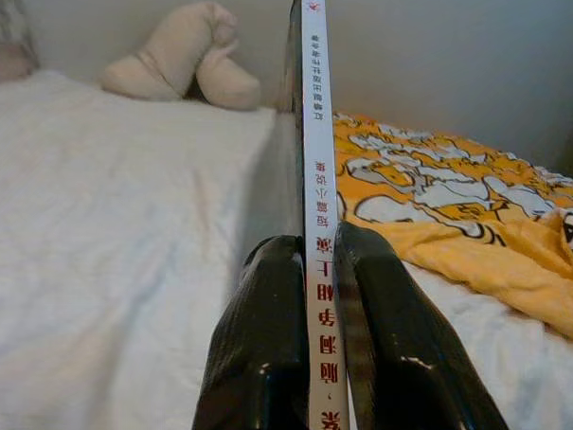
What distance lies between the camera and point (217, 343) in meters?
0.065

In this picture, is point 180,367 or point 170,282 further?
point 170,282

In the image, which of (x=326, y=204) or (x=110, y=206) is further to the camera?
(x=110, y=206)

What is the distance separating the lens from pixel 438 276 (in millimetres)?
458

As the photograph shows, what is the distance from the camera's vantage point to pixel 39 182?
0.511m

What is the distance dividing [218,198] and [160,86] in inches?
27.93

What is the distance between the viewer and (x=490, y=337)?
38.1 centimetres

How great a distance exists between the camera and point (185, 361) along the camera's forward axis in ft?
0.966

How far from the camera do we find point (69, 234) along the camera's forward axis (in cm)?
41.0

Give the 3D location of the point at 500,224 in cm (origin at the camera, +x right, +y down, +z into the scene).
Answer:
(30.5, 1.4, 54.8)

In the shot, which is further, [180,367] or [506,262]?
[506,262]

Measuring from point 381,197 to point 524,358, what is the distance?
1.128 feet

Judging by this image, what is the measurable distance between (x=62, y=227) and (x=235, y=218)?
0.659ft

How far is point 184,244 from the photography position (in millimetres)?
429

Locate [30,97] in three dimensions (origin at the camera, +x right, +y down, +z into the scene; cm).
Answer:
(-59.2, -27.3, 88.6)

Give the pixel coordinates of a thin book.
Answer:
[313,173]

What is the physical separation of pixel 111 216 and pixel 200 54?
84.2cm

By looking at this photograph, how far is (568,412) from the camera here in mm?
337
